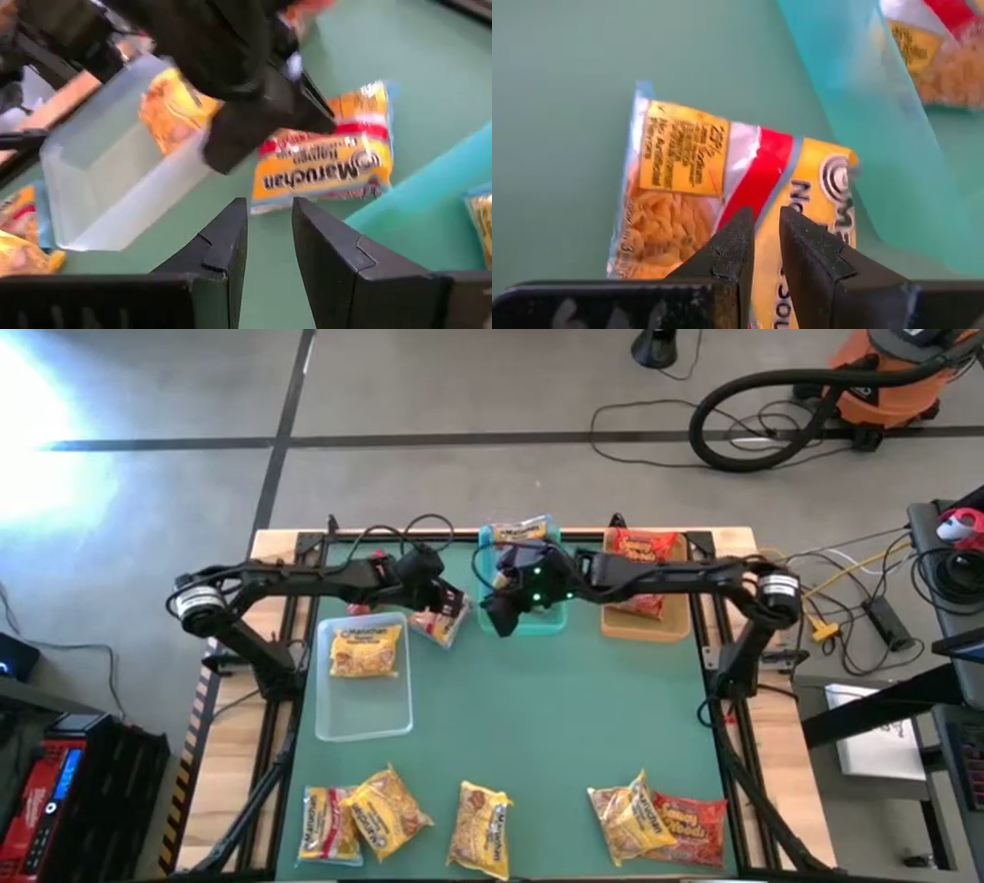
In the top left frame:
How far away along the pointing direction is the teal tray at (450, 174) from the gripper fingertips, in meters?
0.098m
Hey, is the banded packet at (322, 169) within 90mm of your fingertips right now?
No
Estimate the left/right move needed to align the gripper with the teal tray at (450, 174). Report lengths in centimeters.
13.3cm to the right
